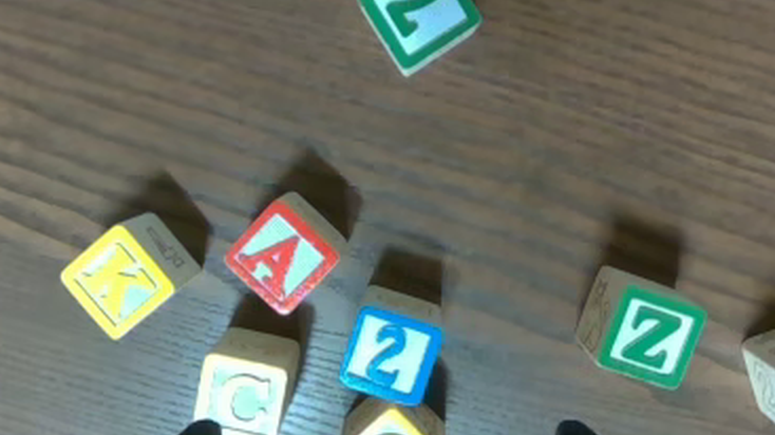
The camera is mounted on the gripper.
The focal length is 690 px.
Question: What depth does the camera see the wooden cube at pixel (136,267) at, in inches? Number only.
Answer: 9.2

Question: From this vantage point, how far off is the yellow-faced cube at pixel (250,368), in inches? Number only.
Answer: 9.3

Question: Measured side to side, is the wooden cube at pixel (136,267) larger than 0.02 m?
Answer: yes

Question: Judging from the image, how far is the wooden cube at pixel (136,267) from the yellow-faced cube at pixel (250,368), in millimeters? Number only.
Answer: 52

